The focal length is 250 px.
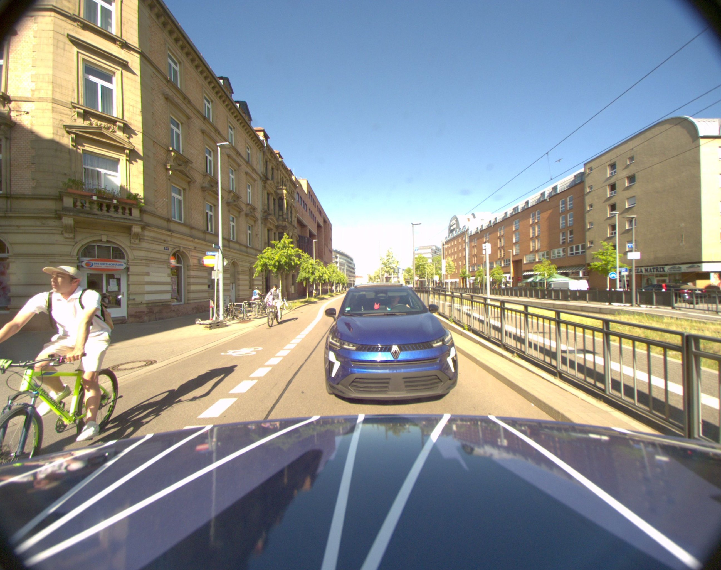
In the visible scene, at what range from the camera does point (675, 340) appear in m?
6.86

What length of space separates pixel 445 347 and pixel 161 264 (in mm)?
15008

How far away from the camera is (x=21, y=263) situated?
9.77 meters

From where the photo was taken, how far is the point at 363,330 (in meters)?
3.64

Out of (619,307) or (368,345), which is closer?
(368,345)

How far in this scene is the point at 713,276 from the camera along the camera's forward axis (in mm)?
26894

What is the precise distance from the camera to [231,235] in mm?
20063

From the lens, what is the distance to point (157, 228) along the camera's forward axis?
12763mm

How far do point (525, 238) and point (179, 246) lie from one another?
198 ft

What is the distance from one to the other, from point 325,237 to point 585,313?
211 ft

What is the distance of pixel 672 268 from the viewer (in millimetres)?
27707

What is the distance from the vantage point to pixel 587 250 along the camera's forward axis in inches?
1499

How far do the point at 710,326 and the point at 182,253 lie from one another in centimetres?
2284

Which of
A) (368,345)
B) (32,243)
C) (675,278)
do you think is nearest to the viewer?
(368,345)

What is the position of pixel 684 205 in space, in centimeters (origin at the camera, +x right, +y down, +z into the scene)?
(3362, -858, 2640)

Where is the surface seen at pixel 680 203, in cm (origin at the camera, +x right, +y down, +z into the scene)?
(3364, -887, 2672)

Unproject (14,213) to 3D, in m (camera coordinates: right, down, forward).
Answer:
(-13.37, -2.88, 9.74)

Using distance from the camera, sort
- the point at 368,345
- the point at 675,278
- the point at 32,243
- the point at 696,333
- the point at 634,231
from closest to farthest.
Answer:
the point at 368,345 < the point at 696,333 < the point at 32,243 < the point at 675,278 < the point at 634,231

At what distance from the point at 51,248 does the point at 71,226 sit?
1.27 meters

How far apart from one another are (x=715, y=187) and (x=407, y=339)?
42217mm

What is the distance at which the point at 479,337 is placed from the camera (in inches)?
232

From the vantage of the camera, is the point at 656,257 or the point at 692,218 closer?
the point at 692,218

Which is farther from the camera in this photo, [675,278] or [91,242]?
[675,278]
